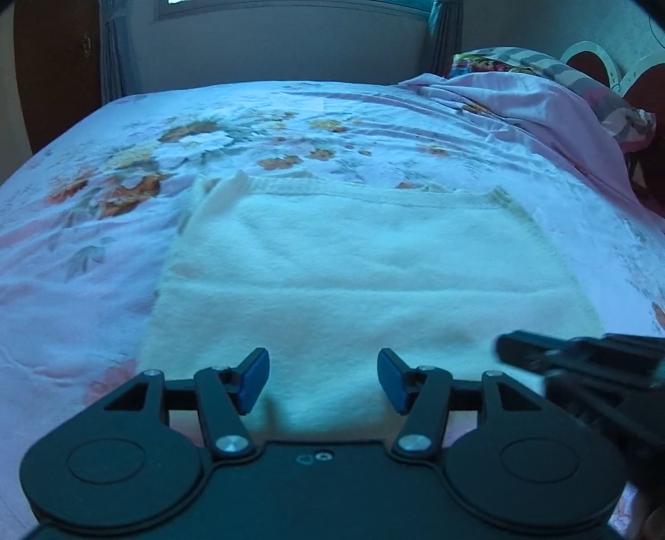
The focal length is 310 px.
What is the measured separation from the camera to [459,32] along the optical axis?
120.6 centimetres

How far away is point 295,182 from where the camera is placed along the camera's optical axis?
1.082ft

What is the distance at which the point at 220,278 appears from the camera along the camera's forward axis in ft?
0.72

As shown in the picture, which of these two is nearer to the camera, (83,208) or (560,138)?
(83,208)

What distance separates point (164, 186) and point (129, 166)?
123 mm

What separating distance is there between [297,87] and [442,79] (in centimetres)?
47.3

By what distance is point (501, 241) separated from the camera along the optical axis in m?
0.29

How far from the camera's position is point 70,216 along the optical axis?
295mm

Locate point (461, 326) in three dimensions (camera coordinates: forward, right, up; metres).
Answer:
(0.205, 0.098, -0.032)

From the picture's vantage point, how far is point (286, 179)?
33.4 centimetres

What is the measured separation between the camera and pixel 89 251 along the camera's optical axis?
0.25 metres

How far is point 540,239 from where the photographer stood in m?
0.30

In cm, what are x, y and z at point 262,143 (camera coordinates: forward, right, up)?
(43.0, -9.5, 20.8)

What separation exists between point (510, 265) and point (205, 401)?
0.952ft

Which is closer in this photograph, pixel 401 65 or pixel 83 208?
pixel 83 208

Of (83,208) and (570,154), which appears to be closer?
(83,208)

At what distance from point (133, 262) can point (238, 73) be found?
64.52 inches

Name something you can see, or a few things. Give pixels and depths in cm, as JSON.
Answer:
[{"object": "sweater", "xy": [366, 270], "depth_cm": 24.2}]
